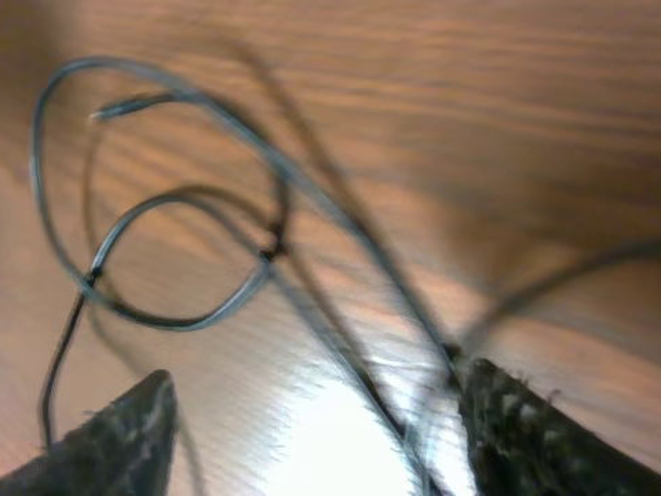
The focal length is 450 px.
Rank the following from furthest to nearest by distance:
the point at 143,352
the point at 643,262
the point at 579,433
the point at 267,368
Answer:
the point at 143,352
the point at 267,368
the point at 643,262
the point at 579,433

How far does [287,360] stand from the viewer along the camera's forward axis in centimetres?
18.4

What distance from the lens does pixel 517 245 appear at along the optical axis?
0.488ft

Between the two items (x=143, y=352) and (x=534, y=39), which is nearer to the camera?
(x=534, y=39)

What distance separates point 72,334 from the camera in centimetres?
24.3

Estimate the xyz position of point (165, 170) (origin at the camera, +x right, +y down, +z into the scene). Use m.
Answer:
(-0.082, -0.039, 0.217)

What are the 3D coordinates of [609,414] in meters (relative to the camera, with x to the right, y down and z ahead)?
(0.083, 0.049, 0.136)

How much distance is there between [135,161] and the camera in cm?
22.7

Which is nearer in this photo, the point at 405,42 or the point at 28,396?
the point at 405,42

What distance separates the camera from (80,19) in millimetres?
252

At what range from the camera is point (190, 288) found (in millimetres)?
207

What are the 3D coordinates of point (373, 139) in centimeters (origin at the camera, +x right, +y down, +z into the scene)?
(1.6, -4.1, 17.1)

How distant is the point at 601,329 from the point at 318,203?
4.13 inches

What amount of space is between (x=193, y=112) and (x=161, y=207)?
1.92 inches

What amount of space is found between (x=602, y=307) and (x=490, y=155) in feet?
0.19

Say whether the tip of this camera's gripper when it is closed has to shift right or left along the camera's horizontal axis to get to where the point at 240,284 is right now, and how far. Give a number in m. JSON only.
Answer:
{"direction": "left", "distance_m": 0.035}

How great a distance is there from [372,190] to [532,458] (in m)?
0.12

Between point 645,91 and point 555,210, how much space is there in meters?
0.04

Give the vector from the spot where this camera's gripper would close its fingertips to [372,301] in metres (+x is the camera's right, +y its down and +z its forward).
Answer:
(0.020, -0.015, 0.074)

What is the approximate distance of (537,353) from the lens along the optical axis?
14.5cm

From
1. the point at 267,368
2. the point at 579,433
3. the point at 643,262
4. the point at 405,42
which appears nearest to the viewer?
the point at 579,433

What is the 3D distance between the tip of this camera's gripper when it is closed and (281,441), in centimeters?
10.0

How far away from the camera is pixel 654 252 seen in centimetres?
13.3

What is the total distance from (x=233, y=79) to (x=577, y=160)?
5.67 inches

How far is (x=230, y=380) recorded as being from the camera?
195 millimetres

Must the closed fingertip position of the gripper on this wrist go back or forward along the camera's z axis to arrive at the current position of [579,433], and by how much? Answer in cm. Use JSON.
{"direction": "back", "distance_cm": 2.7}

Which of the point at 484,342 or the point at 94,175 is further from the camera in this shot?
the point at 94,175
